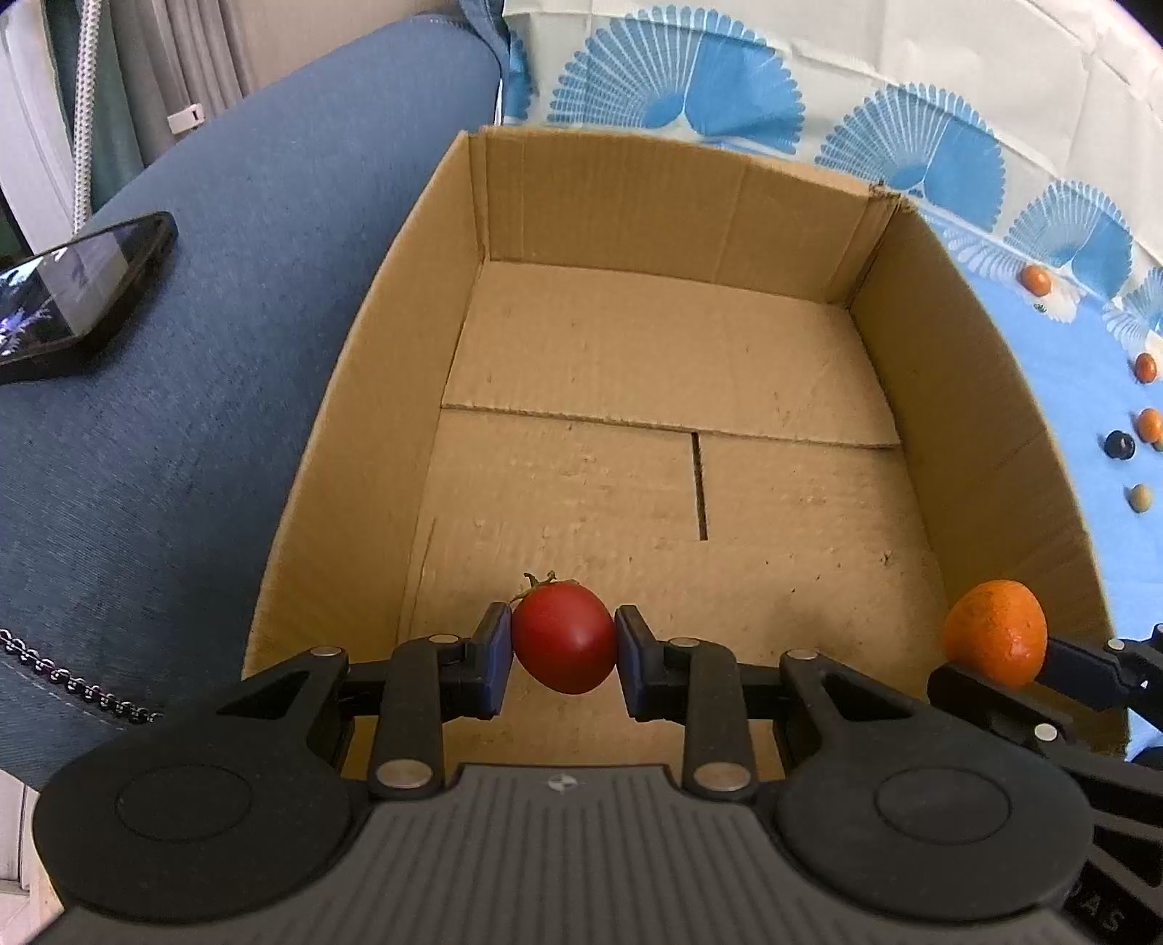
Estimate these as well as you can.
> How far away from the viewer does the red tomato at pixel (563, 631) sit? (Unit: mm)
138 millimetres
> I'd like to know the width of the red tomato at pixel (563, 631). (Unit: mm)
31 millimetres
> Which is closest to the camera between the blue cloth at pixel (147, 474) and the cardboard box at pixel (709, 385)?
the blue cloth
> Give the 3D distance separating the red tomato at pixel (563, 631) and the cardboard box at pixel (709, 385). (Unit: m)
0.205 metres
